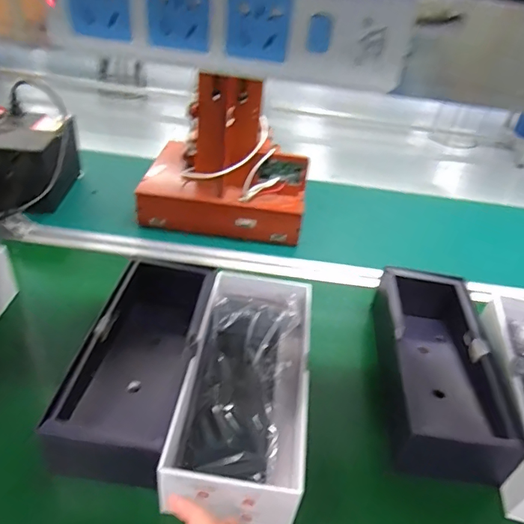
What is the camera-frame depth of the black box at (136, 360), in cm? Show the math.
Edges: (152, 262), (92, 479)
True span across the line of sight ≈ 25.5 cm
Span in pixels = sqrt((152 - 92)^2 + (479 - 262)^2) = 225 px
Focal length ≈ 450 px
Distance = focal length * true span / span in pixels = 450 * 25.5 / 225 = 51.0 cm
